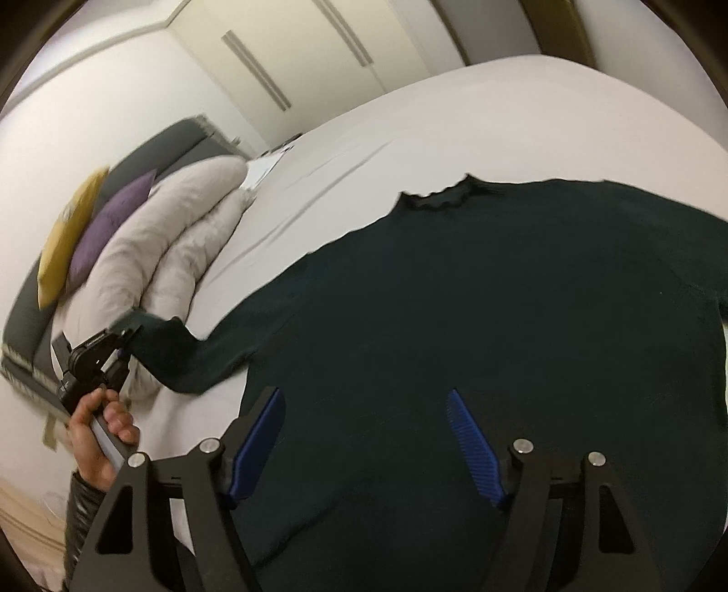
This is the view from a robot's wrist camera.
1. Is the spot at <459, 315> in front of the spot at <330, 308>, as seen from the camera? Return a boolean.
true
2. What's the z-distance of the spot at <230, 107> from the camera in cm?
about 168.4 cm
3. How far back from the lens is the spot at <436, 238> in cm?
about 28.1 cm
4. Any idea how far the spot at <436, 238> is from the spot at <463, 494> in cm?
about 23.9 cm
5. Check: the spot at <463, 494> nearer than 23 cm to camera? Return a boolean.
true
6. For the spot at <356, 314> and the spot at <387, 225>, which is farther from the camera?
the spot at <387, 225>
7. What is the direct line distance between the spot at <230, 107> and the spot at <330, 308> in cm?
about 251.4 cm
